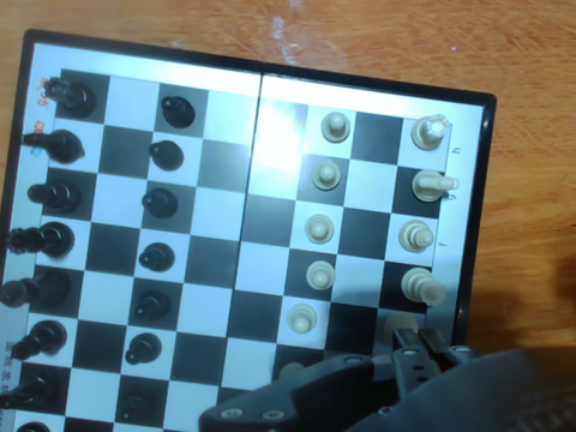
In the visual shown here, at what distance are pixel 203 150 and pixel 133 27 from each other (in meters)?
0.073

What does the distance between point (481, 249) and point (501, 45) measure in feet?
0.334

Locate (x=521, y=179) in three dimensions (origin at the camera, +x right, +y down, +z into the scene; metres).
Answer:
(0.116, -0.018, 0.264)

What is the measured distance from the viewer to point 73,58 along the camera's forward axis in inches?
10.13

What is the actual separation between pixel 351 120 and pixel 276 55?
2.02 inches

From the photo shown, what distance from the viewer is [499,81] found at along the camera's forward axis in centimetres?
26.4

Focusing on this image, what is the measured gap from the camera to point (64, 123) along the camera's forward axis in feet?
0.844

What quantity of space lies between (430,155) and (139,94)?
0.451 feet

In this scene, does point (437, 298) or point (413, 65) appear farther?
point (413, 65)

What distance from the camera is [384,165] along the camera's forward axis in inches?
9.91

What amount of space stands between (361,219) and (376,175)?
2.1 centimetres

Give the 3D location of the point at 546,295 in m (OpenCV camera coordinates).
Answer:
(0.129, 0.040, 0.263)

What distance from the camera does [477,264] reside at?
0.867 feet

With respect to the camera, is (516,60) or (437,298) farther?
(516,60)

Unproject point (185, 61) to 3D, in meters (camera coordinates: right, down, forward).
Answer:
(-0.047, -0.071, 0.256)

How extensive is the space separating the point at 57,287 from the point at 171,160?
7.8 centimetres

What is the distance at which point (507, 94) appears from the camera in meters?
0.264

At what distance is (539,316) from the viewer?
26.3cm

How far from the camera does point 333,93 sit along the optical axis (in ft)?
0.829

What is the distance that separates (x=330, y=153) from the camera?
253 mm
